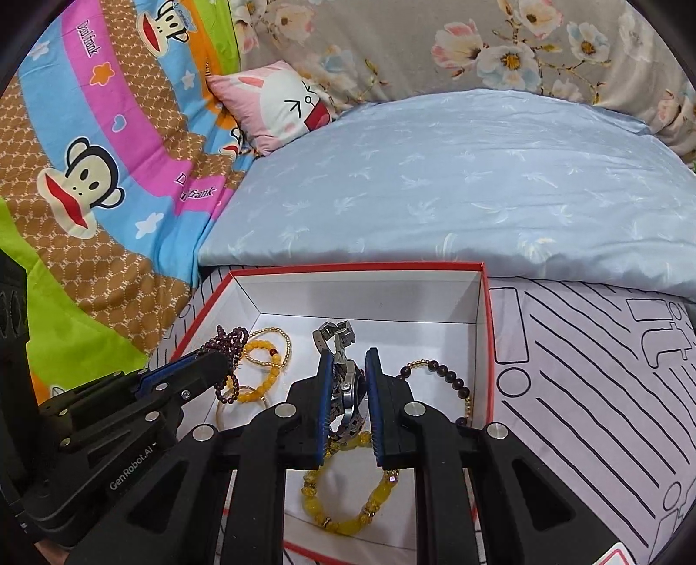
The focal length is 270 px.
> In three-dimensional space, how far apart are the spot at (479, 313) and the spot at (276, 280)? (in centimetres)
~17.1 centimetres
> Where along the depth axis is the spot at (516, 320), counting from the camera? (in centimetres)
Approximately 19.1 centimetres.
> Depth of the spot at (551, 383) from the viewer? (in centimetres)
Depth: 14.5 centimetres.
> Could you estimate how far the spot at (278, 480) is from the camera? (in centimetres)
Roughly 4.9 centimetres from the viewpoint.
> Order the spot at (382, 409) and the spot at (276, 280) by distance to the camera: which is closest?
That would be the spot at (382, 409).
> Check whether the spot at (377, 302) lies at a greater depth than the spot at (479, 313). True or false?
True
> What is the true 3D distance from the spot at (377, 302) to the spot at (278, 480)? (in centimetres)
Around 17.6 centimetres, point to point.
